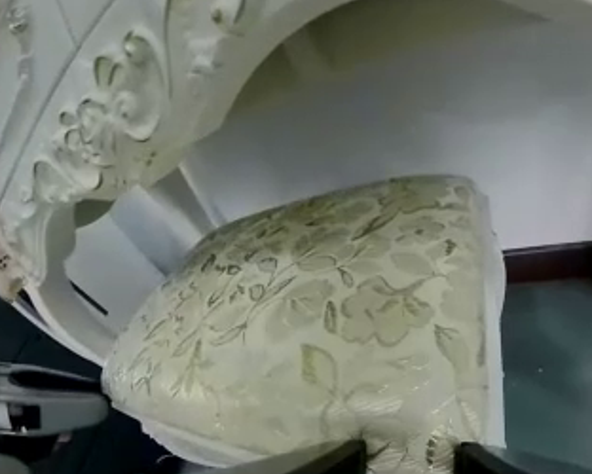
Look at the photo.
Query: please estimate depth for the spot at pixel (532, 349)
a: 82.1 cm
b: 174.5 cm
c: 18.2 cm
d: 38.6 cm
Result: d: 38.6 cm
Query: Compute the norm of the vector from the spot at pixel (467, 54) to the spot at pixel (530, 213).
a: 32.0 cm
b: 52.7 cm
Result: a: 32.0 cm
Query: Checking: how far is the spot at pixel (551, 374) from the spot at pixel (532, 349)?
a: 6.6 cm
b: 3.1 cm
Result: a: 6.6 cm
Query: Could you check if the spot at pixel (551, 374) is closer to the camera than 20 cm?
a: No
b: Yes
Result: a: No
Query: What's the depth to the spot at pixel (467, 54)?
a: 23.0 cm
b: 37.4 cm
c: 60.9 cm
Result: b: 37.4 cm
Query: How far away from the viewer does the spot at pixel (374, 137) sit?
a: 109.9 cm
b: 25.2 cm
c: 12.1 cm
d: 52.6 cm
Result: d: 52.6 cm
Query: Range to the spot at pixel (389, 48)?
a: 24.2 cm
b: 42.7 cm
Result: b: 42.7 cm
